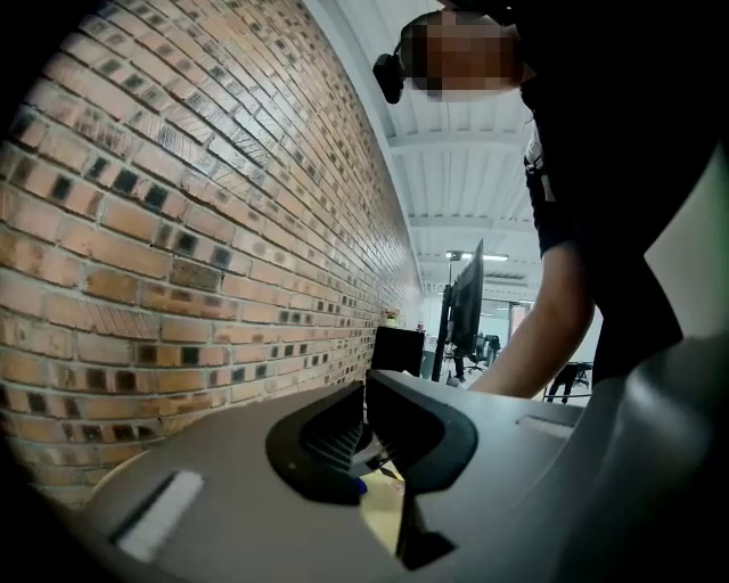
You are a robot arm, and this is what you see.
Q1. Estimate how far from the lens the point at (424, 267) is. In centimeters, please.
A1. 449 cm

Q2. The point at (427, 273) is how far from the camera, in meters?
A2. 4.76 m

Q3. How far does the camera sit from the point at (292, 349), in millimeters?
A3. 599 mm

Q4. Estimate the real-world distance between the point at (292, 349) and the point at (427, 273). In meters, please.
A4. 4.70 m

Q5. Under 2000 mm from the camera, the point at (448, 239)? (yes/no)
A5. no

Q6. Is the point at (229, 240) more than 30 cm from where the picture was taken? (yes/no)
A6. yes

